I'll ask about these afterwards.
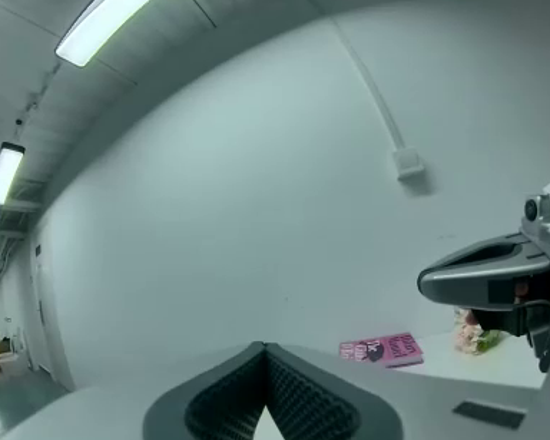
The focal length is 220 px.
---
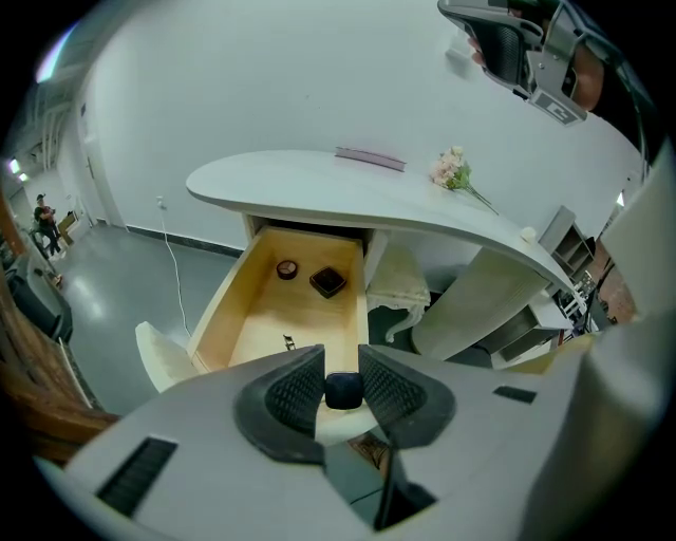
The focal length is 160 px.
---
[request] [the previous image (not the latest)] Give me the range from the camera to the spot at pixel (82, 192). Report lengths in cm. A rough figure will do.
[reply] approx. 140cm
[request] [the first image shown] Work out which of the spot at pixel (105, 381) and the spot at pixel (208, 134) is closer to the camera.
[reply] the spot at pixel (208, 134)
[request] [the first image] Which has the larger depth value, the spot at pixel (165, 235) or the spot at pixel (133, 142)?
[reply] the spot at pixel (133, 142)
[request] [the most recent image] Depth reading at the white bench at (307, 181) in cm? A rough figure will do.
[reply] approx. 20cm
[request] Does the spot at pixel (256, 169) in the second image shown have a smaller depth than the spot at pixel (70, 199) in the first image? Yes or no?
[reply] yes
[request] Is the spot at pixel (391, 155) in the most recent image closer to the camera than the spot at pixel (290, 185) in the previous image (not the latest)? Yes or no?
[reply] yes
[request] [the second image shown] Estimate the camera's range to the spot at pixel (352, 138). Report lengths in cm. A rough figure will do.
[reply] approx. 53cm
